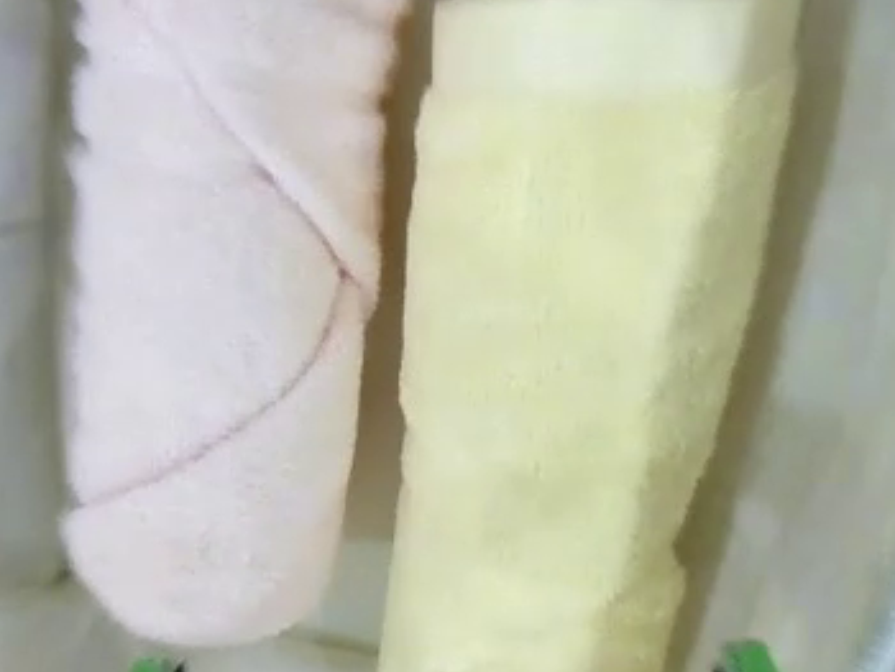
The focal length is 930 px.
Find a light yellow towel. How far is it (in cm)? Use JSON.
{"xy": [602, 131], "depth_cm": 16.0}
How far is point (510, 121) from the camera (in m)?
0.164
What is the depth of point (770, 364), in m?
0.255
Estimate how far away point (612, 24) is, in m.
0.152
